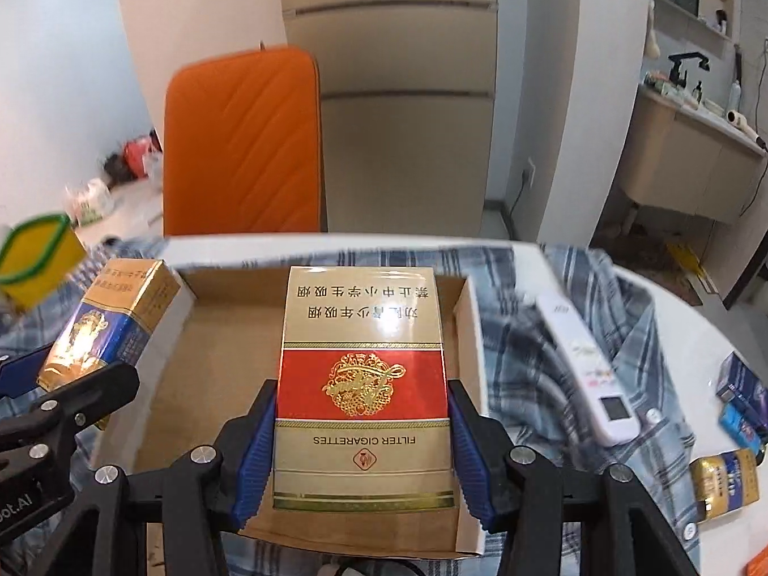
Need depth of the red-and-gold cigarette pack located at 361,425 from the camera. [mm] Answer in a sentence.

The range from the camera to the red-and-gold cigarette pack located at 361,425 is 103 millimeters.

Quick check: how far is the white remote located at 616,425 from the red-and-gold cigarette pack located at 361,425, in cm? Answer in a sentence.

The white remote located at 616,425 and the red-and-gold cigarette pack located at 361,425 sit about 17.2 centimeters from each other.

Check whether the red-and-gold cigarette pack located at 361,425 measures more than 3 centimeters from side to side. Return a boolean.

True

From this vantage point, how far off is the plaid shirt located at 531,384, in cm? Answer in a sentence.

Along the camera's viewing axis, the plaid shirt located at 531,384 is 21.2 centimeters out.

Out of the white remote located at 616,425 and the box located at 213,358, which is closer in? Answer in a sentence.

Comparing the white remote located at 616,425 with the box located at 213,358, the nearer to the camera is the white remote.

